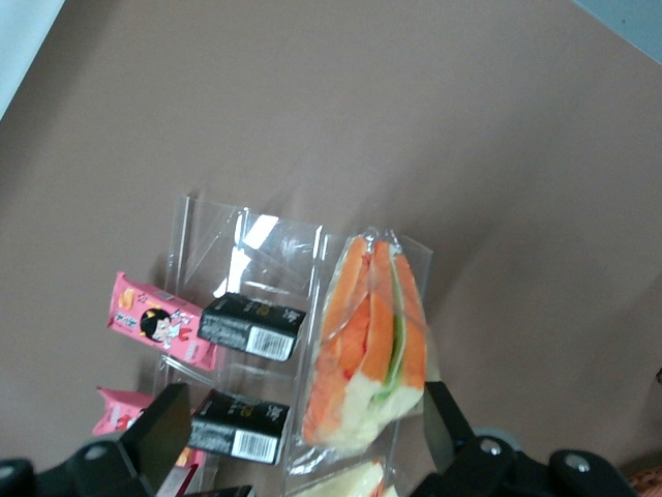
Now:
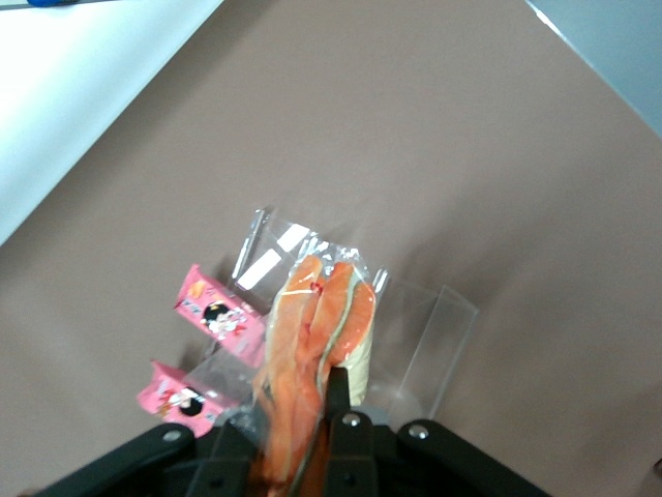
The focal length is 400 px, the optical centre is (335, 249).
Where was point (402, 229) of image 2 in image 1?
[345, 184]
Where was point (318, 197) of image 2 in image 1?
[244, 168]
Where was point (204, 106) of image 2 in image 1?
[94, 92]
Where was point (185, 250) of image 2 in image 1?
[113, 259]
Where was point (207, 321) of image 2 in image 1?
[147, 332]
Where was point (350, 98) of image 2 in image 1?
[255, 50]
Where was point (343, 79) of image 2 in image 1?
[243, 29]
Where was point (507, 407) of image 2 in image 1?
[496, 351]
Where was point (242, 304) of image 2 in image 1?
[182, 305]
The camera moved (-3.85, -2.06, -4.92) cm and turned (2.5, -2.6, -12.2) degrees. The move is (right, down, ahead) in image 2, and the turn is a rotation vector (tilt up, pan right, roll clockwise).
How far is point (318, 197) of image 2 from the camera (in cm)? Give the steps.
Match in image 1: (244, 168)
Lens distortion: small
Without the rotation = (244, 168) rotated by (-2.5, 2.6, 12.2) degrees = (280, 171)
Disparity in x = 280 - 318 = -38 px
Pixels from centre = 280 - 335 = -55 px
Depth = (focal length * move right - pixels from centre * move ahead) / disparity = (400 * (-3.85) - (-55) * (-4.92)) / (-38) = (-1540 - 270.6) / (-38) = -1810.6 / (-38) = 47.6 cm
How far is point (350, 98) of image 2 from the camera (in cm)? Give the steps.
Match in image 1: (255, 50)
Lens distortion: small
Without the rotation = (255, 50) rotated by (-2.5, 2.6, 12.2) degrees = (316, 62)
Disparity in y = 62 - 98 = -36 px
Pixels from centre = 62 - 249 = -187 px
Depth = (focal length * move down - pixels from centre * move ahead) / disparity = (400 * (-2.06) - (-187) * (-4.92)) / (-36) = (-824 - 920.04) / (-36) = -1744.04 / (-36) = 48.4 cm
